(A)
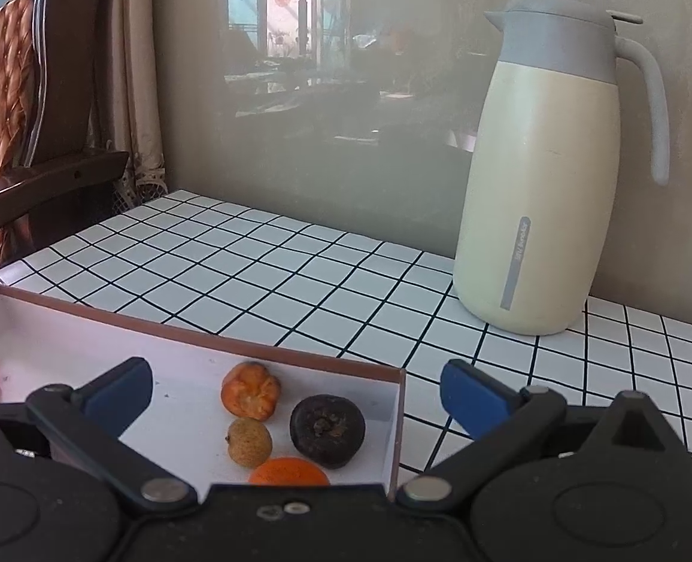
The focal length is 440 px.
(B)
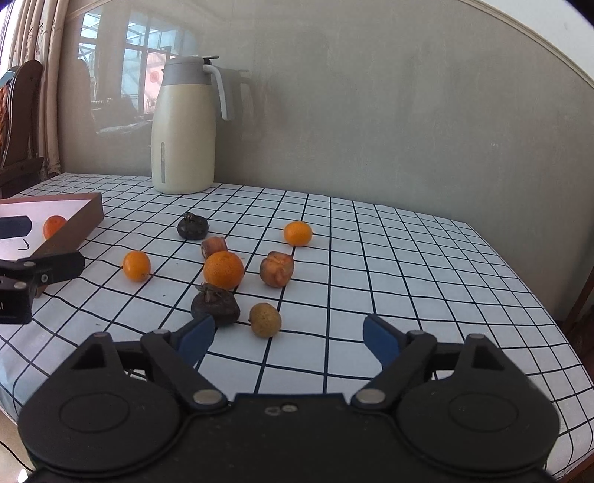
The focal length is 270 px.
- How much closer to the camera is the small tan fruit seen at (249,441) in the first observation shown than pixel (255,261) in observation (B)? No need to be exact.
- 10 cm.
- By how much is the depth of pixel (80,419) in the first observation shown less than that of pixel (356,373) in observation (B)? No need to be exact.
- 12 cm.
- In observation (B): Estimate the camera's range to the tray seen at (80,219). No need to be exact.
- 30 cm.
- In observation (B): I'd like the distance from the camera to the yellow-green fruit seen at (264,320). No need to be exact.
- 21 cm.
